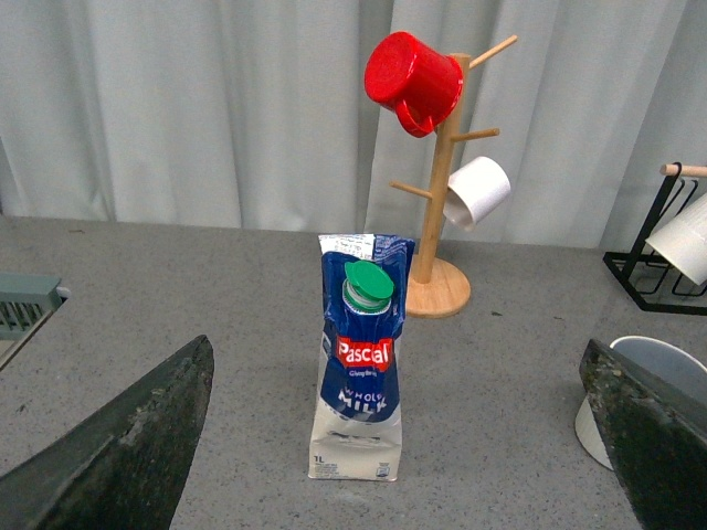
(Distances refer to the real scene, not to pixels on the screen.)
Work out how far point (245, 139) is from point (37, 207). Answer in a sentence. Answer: It's about 36.4 cm.
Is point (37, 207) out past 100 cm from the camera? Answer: no
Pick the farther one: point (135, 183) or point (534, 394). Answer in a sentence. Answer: That's point (135, 183).
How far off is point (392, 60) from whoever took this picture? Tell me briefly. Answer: Depth: 39.4 cm.
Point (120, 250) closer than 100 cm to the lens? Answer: yes
